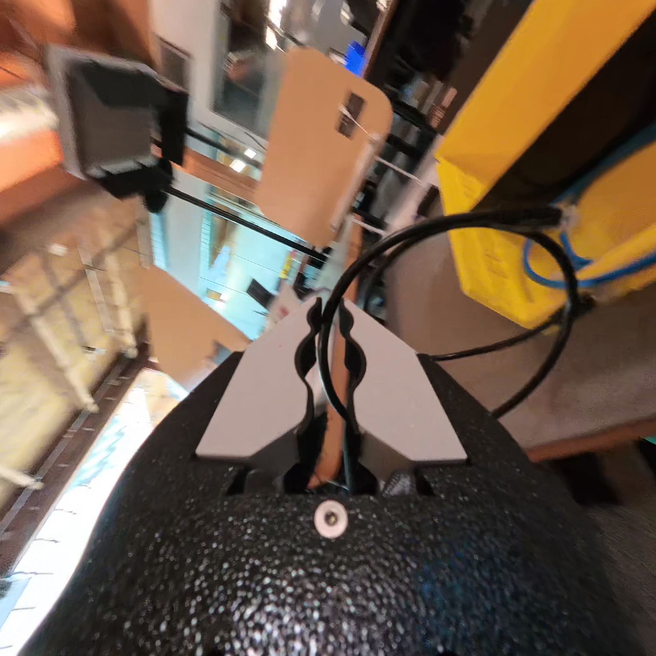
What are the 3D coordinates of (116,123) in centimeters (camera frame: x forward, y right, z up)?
(58.0, -44.6, 43.0)

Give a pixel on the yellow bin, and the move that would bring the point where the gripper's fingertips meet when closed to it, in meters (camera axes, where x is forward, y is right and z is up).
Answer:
[497, 255], offset (0.120, 0.167, 0.056)

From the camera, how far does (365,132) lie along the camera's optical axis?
0.561 m

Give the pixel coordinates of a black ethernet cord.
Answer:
(372, 255)

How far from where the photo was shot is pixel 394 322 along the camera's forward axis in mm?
557

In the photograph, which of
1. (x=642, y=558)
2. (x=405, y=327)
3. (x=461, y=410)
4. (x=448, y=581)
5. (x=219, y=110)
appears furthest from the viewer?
(x=219, y=110)

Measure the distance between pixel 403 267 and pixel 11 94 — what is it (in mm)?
2584

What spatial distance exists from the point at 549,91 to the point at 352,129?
0.353m

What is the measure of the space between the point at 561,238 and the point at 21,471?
256.99 inches

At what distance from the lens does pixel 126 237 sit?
4.135 meters

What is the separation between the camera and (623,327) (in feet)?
0.671

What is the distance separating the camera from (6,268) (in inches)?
67.69

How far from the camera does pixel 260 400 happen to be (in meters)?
0.077

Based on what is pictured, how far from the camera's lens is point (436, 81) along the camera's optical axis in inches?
113.96

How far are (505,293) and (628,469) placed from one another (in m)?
0.791

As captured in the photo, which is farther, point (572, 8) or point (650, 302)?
point (572, 8)

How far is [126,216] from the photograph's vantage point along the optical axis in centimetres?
391.5

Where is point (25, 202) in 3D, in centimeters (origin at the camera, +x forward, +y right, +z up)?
(198.1, -217.5, 90.1)

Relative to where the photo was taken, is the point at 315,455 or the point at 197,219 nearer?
the point at 315,455
